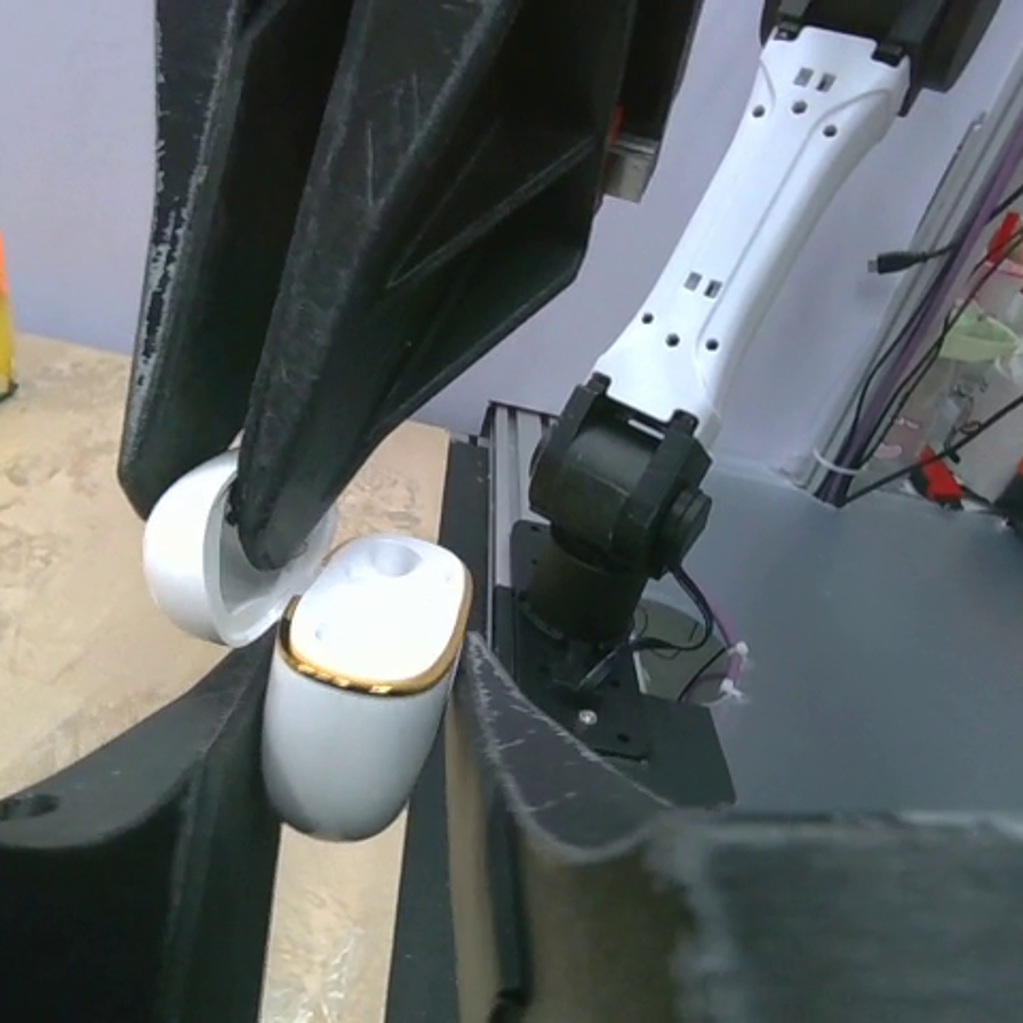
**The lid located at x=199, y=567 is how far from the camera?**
The lid located at x=199, y=567 sits about 9.8 cm away.

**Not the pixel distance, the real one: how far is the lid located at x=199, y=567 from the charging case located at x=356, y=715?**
Around 2.6 cm.

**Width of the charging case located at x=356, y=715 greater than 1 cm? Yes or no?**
yes

